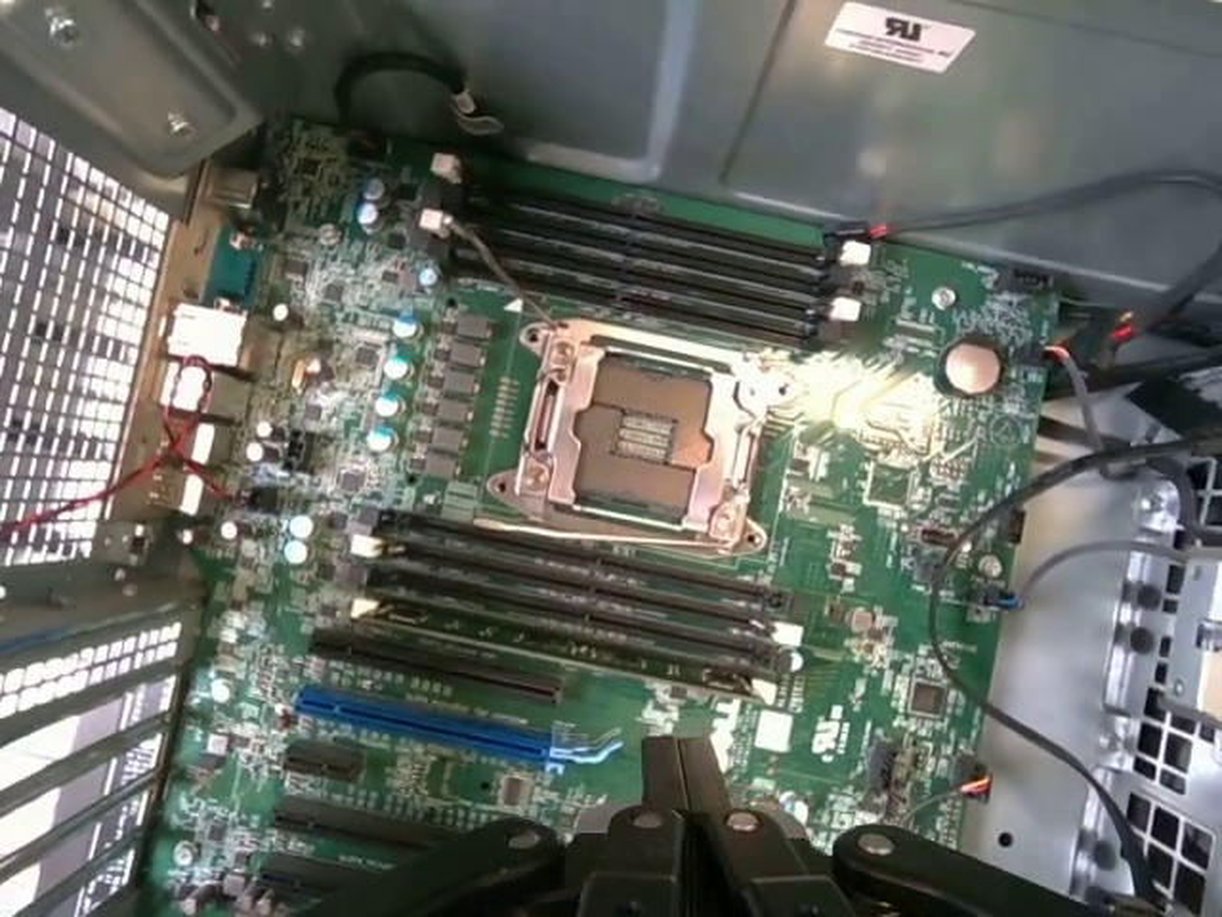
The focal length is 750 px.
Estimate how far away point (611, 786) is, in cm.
27.0
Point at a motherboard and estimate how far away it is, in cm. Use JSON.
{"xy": [600, 467], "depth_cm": 27.2}
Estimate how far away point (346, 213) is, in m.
0.278
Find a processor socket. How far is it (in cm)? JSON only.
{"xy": [646, 421], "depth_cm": 27.4}
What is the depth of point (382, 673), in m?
0.271
